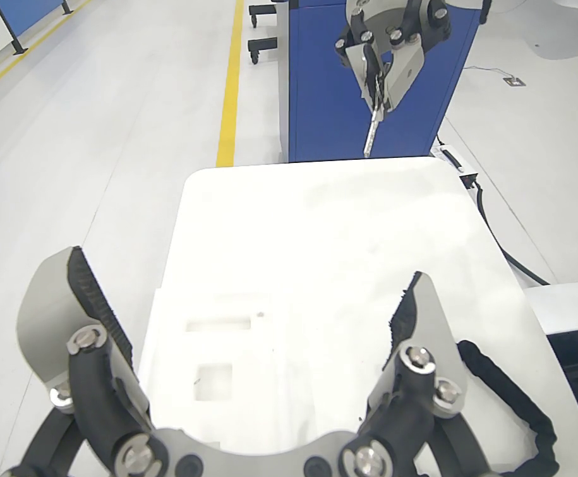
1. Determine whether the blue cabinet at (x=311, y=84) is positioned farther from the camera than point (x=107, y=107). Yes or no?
No
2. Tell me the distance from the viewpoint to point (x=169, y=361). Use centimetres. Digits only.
39.2
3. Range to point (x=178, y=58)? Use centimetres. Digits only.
257.3
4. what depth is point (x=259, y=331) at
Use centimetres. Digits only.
42.8
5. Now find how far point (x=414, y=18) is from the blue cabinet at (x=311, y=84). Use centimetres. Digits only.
95.9
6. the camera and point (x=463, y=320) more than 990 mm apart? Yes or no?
No
